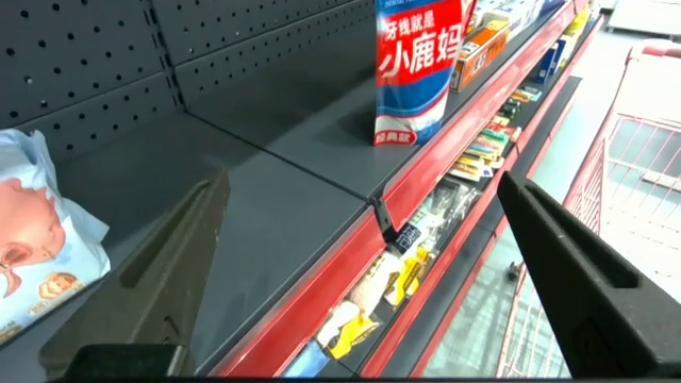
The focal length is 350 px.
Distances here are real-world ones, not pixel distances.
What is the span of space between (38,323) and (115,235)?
8.3 cm

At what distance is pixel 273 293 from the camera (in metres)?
0.259

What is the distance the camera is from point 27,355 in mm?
233

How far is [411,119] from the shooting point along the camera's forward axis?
0.361 metres

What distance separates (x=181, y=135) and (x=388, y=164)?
0.253m

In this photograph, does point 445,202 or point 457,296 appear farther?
point 457,296

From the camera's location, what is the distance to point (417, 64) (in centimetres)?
32.6

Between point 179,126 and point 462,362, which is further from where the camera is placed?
point 462,362

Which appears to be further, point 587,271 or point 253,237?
point 253,237

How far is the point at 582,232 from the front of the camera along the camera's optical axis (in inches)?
3.71

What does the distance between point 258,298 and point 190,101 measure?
1.090ft

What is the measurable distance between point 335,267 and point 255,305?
71 mm

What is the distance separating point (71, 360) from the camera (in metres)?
0.064

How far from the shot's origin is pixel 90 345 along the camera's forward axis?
0.216ft

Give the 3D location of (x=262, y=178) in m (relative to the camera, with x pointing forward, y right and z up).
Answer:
(0.358, -0.078, 0.019)

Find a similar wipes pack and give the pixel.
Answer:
(31, 245)

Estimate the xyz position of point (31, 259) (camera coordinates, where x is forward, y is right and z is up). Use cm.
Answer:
(22.6, -19.9, -4.0)

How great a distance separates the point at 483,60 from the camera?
20.19 inches

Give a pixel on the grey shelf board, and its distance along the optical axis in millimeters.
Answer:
[287,202], 329 millimeters
